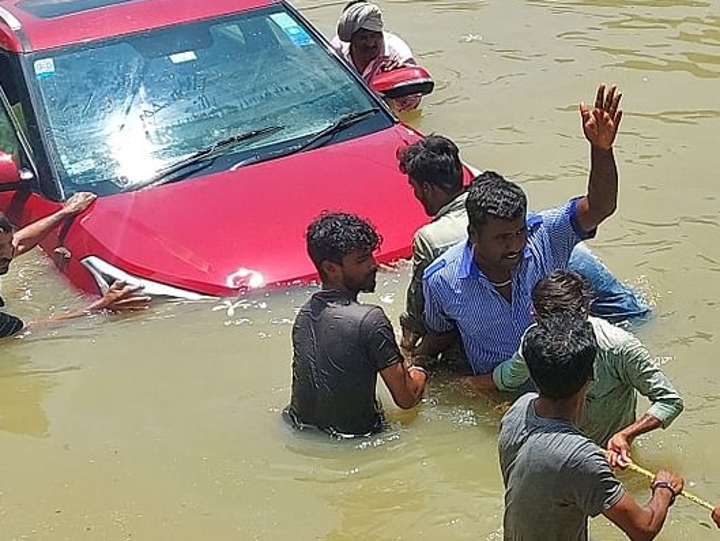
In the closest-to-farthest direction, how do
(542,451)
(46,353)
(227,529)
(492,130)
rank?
(542,451), (227,529), (46,353), (492,130)

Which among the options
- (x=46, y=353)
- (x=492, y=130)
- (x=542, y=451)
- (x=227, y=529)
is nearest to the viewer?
(x=542, y=451)

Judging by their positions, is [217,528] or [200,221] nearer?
[217,528]

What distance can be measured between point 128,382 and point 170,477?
80cm

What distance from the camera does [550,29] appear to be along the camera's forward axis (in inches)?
428

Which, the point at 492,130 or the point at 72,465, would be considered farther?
the point at 492,130

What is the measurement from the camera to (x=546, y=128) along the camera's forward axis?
8.82 m

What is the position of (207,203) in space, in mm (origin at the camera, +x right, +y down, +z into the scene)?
(-690, -302, 6486)

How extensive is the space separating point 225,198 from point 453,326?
153 centimetres

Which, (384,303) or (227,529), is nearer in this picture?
(227,529)

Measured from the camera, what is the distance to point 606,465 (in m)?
3.90

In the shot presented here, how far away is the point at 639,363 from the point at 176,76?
336 cm

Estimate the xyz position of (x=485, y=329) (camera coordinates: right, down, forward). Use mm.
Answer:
(475, 222, 5315)

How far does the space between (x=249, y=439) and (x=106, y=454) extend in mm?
549

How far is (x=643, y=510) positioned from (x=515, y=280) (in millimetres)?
1417

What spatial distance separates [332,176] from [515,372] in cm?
191

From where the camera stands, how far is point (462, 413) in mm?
5565

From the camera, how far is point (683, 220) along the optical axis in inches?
284

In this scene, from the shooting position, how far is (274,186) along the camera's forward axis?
21.6 ft

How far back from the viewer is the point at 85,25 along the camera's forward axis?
7280mm

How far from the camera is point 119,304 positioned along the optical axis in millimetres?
6286

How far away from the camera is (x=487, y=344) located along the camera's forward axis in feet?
17.5

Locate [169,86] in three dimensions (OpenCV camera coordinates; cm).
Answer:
(-94, -91, 711)
